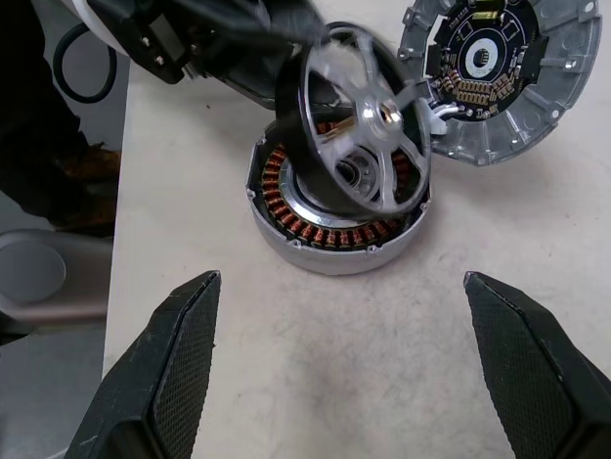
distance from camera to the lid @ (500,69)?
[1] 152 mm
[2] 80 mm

[1] 152 mm

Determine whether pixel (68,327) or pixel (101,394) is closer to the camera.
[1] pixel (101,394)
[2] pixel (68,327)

[1] pixel (101,394)

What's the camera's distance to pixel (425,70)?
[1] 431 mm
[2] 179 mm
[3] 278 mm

[2] 179 mm

